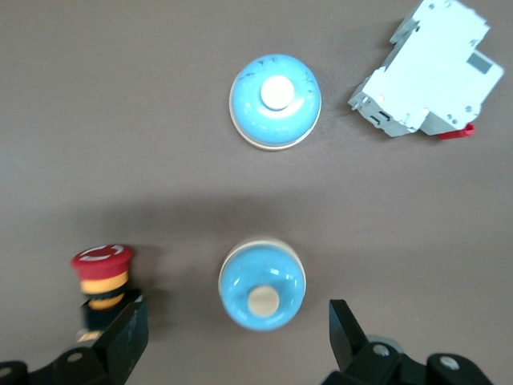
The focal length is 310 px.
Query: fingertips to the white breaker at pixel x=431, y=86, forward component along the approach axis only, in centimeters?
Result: Around 3.8 cm to go.
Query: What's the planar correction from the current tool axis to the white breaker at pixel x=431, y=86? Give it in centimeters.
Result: Shift 11.7 cm right and 12.2 cm up.
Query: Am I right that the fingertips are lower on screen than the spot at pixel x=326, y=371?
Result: No.
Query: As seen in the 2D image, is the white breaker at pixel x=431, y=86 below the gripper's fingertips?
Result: No.
